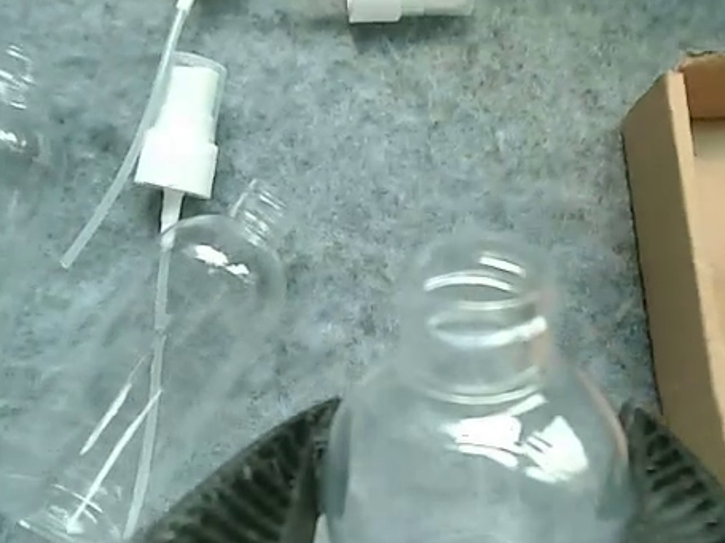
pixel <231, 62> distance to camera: 0.246 meters
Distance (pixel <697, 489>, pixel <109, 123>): 0.209 meters
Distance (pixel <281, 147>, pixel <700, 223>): 0.132 meters
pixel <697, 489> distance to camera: 0.097 meters
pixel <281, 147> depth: 0.241 meters
